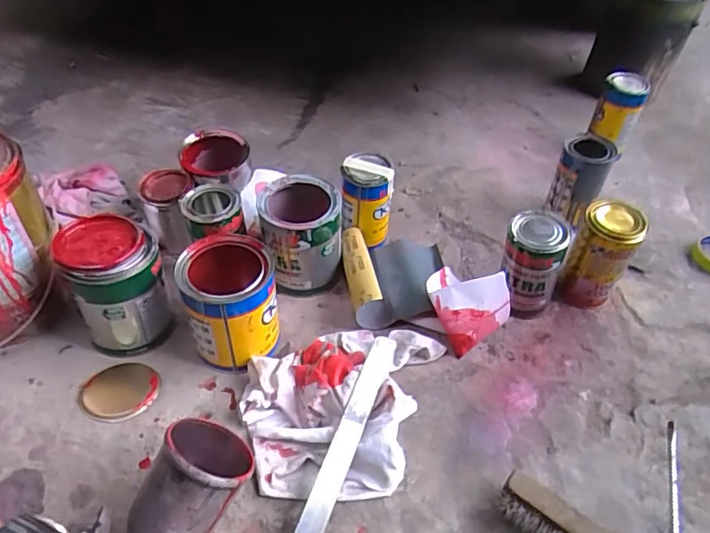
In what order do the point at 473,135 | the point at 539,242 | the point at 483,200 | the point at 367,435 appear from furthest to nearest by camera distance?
the point at 473,135 > the point at 483,200 > the point at 539,242 > the point at 367,435

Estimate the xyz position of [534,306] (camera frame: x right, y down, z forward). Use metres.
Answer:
(0.231, 0.051, 0.682)

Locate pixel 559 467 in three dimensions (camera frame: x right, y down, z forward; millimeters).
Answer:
(214, 210, 551)

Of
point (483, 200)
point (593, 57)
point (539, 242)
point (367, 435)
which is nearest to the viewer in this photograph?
point (367, 435)

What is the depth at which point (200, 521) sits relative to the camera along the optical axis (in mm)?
433

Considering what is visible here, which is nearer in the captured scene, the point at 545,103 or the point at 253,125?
the point at 253,125

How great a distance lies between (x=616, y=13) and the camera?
1.049 meters

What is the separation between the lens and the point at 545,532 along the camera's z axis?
19.03 inches

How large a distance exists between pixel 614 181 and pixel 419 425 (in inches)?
22.11

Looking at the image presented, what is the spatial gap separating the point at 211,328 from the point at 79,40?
2.979 feet

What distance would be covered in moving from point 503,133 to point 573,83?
0.215m

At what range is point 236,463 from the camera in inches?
19.50

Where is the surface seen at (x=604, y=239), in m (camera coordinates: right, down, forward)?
(0.299, -0.032, 0.636)

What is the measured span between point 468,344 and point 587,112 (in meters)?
0.637

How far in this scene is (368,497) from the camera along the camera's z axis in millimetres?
526

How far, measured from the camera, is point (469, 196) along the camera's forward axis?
0.875m

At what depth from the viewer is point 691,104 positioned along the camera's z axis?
3.567 ft

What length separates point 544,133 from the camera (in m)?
1.009

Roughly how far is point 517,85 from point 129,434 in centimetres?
95.3

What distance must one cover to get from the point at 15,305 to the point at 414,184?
0.586 metres

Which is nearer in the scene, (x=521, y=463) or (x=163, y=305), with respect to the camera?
(x=521, y=463)

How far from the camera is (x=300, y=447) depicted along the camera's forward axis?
0.551 meters

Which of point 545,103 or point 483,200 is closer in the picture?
point 483,200
